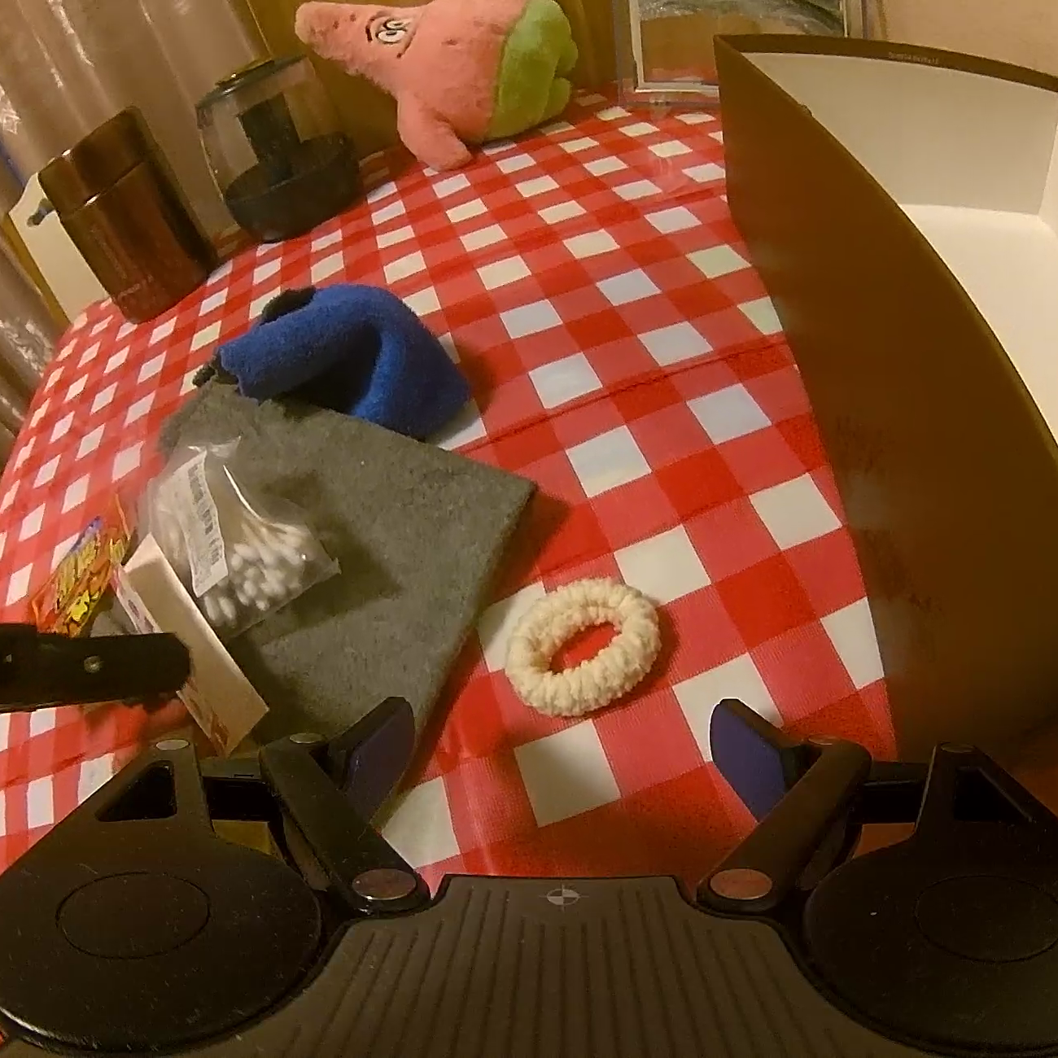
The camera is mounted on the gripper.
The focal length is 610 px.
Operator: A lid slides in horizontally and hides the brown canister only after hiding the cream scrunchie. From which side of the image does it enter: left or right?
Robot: Right
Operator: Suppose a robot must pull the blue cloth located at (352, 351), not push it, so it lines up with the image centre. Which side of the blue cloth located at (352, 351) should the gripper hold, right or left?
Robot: Right
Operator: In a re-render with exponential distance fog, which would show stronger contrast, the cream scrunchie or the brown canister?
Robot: The cream scrunchie
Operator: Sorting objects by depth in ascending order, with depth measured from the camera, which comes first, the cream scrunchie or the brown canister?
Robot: The cream scrunchie
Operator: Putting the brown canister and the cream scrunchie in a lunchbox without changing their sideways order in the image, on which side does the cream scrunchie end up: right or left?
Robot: Right
